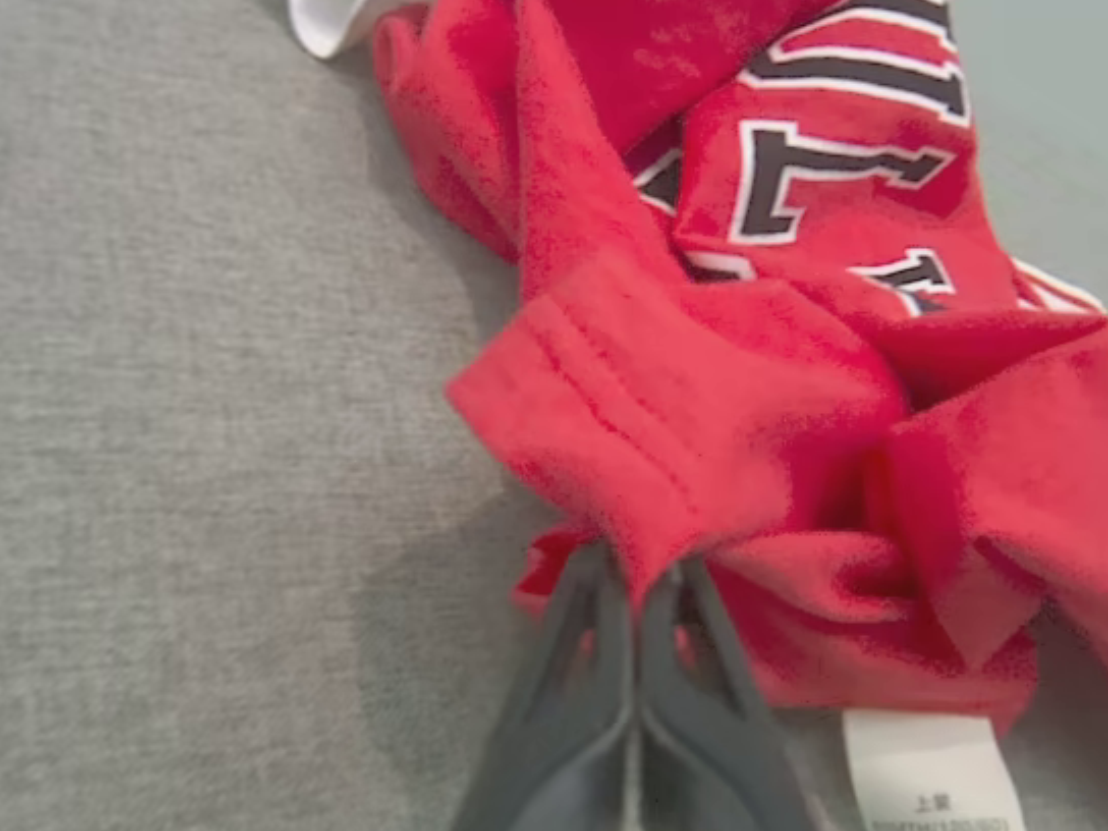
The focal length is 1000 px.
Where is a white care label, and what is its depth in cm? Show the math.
Pixel: (937, 803)
Edges: (860, 821), (1015, 790)
Span in the image = √((1015 - 860)² + (821 - 790)²) = 158 px
True span ≈ 2.5 cm
Distance = focal length · true span / span in the image = 1000 · 2.5 / 158 = 15.8 cm
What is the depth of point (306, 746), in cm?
12.8
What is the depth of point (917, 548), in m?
0.15
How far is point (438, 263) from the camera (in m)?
0.19
